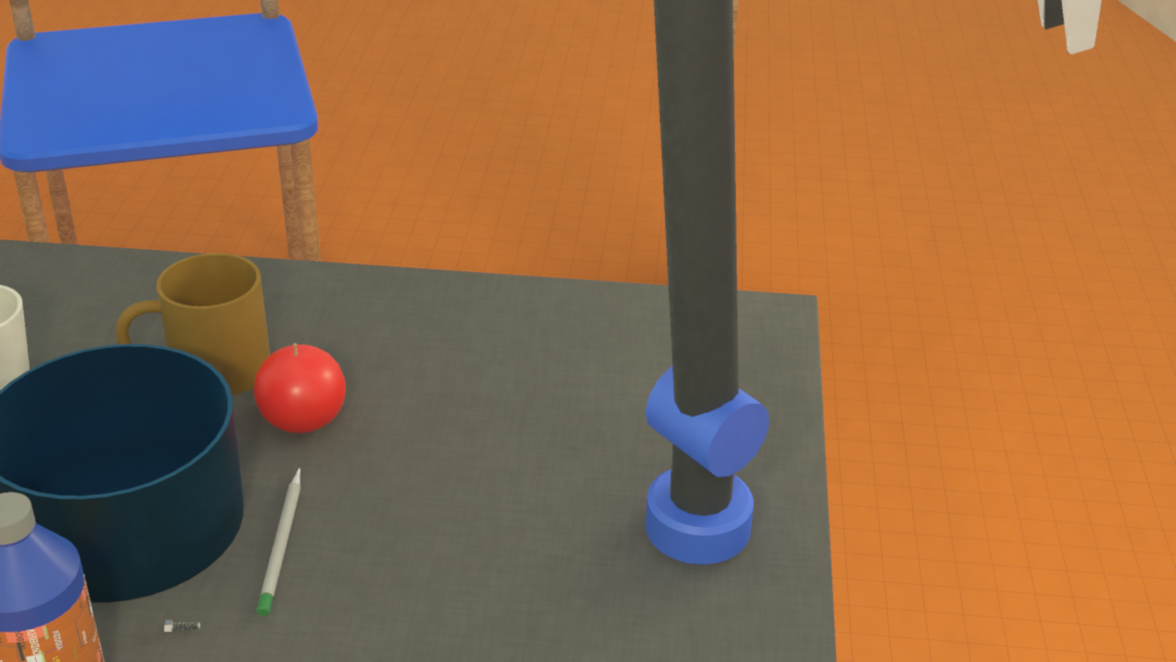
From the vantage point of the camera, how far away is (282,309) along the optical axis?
4.299ft

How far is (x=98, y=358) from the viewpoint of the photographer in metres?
1.100

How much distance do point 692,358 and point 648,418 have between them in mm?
84

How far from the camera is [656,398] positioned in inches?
40.33

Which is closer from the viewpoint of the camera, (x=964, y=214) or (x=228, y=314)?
(x=228, y=314)

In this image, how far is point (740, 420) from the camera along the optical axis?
1.001m

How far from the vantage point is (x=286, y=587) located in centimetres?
103.6

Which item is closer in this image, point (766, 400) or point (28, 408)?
point (28, 408)

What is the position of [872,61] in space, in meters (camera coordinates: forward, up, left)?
(3.450, 0.615, -0.649)

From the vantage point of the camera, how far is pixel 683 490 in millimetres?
1046

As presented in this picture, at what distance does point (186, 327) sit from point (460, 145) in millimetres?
1947

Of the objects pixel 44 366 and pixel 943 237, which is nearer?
pixel 44 366

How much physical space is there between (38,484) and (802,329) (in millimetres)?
629

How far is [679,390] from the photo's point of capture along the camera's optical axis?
99.7 cm

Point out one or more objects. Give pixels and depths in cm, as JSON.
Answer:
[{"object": "mug", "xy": [214, 326], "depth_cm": 116.8}, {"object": "bolt", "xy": [179, 626], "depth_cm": 99.7}]

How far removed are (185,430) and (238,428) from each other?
5.1cm

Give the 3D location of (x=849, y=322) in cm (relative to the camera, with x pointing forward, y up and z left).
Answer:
(258.9, 1.5, -44.7)

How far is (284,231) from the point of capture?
9.169 feet
